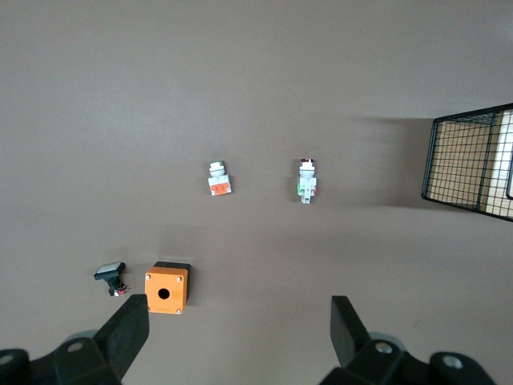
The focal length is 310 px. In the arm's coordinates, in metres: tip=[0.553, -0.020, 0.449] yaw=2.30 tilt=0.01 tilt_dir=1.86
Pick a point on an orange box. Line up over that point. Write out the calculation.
Orange box: pixel (168, 280)
Where the gripper would land: (251, 205)
Offset right in the image ≈ -0.155 m
Offset up in the image ≈ -0.127 m
Image right, in the arm's axes = (cos(yaw), sin(yaw)) = (cos(2.30), sin(2.30)) = (-0.666, 0.746)
Image up, in the arm's axes = (-sin(yaw), cos(yaw)) = (-0.746, -0.666)
Move = offset right · image right + offset up · image up = -0.155 · (-0.666, 0.746) + (-0.127) · (-0.746, -0.666) = (0.198, -0.031) m
Goal = tip + move = (0.553, -0.020) + (0.198, -0.031) = (0.751, -0.051) m
Length of the move = √(0.198² + (-0.031)²) = 0.200 m
Lined up before the move (within 0.02 m)? 0.200 ≥ 0.02, so no
